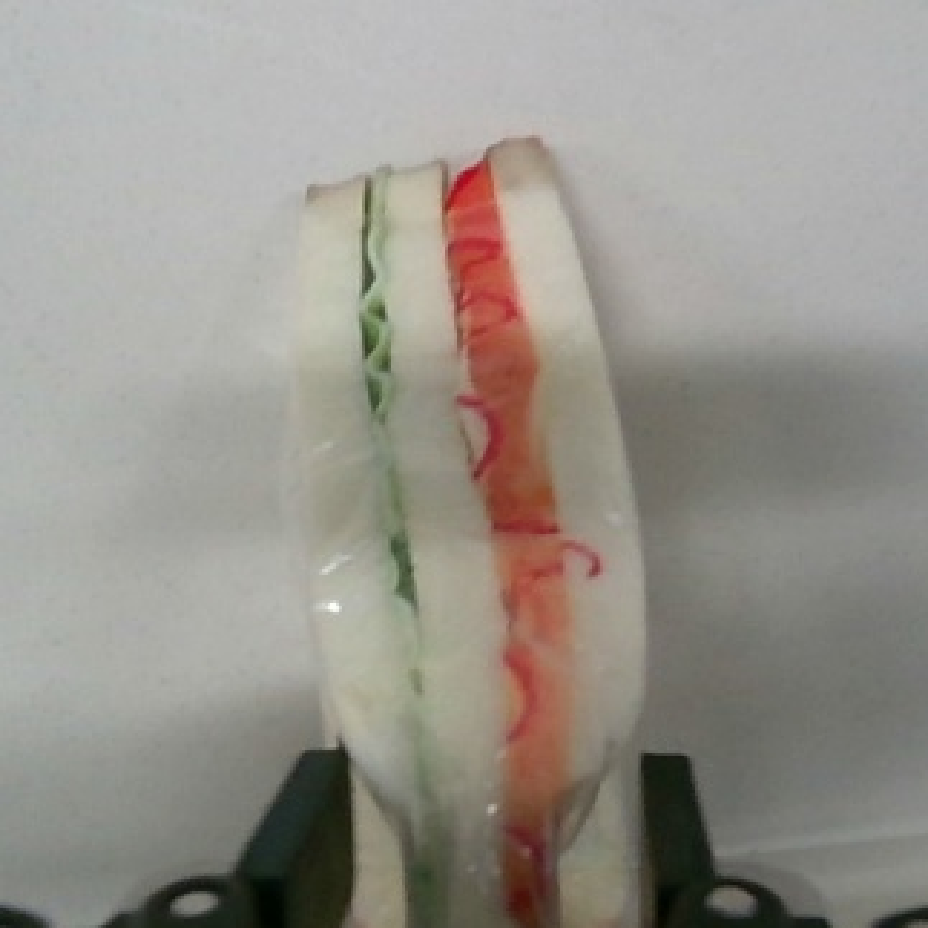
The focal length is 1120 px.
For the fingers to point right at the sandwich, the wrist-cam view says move up.
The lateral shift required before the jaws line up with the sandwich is 0.3 cm left.
